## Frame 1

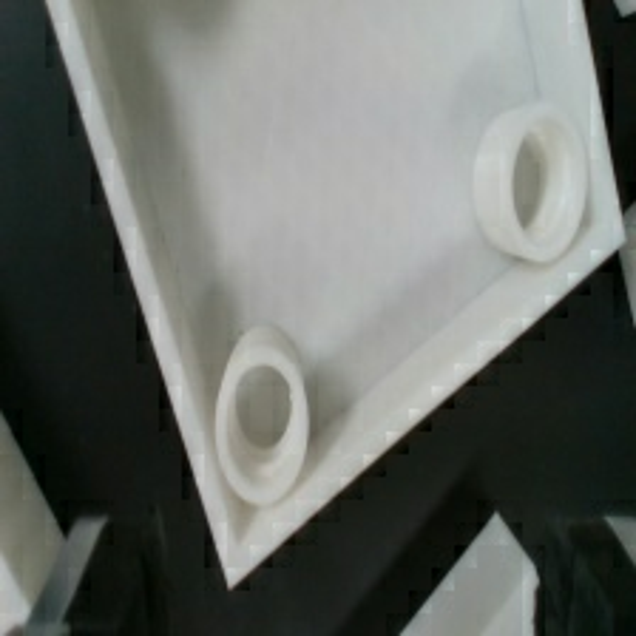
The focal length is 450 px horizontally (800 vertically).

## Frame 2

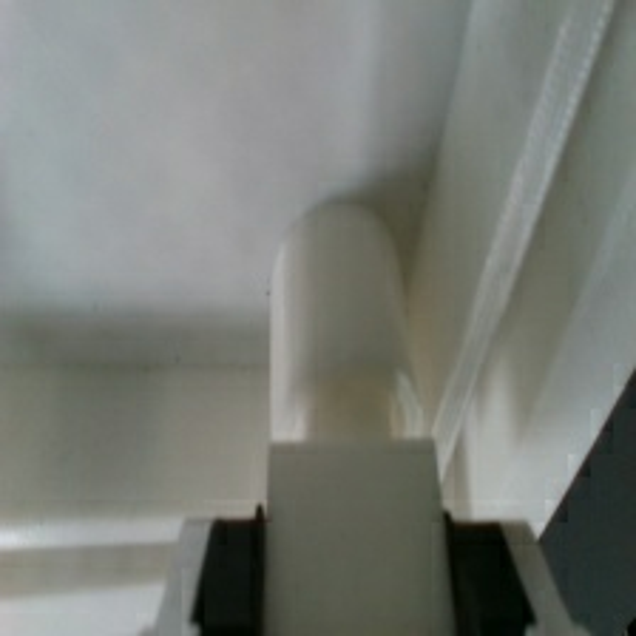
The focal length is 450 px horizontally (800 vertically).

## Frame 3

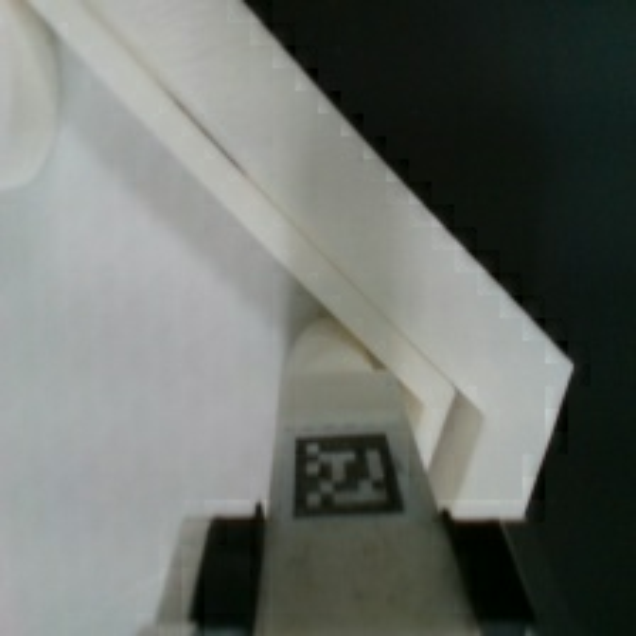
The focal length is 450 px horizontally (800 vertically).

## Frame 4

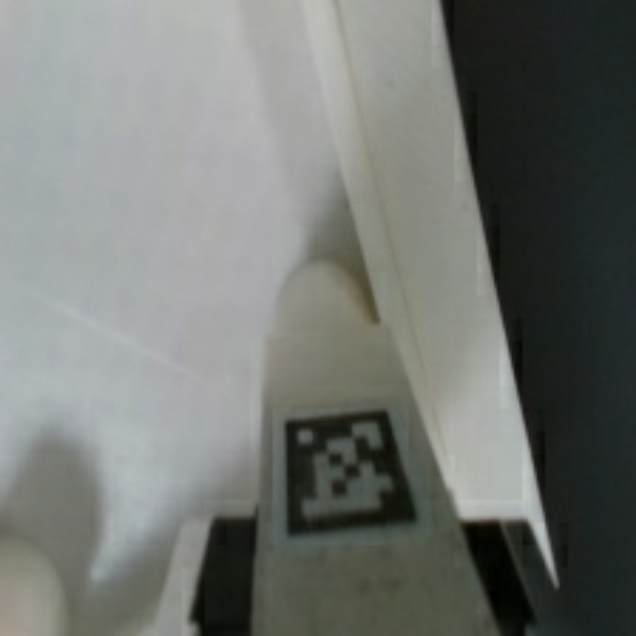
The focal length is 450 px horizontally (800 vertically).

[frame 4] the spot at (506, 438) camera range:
11.8 centimetres.
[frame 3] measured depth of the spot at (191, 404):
15.0 centimetres.
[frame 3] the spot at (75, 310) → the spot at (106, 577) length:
5.3 centimetres.
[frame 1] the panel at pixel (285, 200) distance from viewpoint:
17.8 centimetres.
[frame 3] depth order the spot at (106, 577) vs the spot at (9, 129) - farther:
The spot at (106, 577).
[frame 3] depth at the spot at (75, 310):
14.4 centimetres.
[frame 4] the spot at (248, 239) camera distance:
13.2 centimetres.
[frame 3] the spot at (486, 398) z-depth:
12.9 centimetres.
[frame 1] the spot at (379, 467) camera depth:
19.3 centimetres.
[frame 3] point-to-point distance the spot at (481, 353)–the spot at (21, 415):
14.5 centimetres.
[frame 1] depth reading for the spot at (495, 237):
18.0 centimetres.
